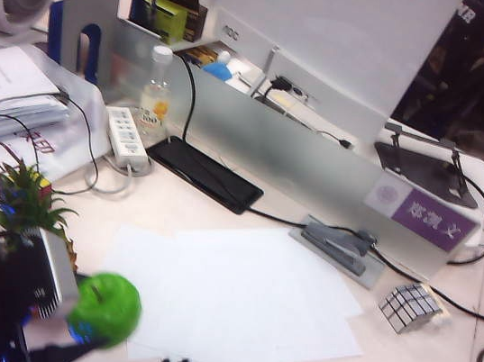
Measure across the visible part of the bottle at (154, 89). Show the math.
Real size ≈ 21.6 cm
Edges: (149, 146), (159, 46)
Size in pixels = √((159 − 149)² + (146 − 46)²) = 100 px
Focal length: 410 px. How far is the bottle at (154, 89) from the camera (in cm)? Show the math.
Depth = focal length × real size / size in pixels = 410 × 21.6 / 100 = 88.6 cm
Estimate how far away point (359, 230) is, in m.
0.853
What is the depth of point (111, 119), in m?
0.890
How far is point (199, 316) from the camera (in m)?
0.629
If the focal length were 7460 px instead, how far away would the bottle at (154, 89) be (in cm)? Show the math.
Depth = focal length × real size / size in pixels = 7460 × 21.6 / 100 = 1611.4 cm
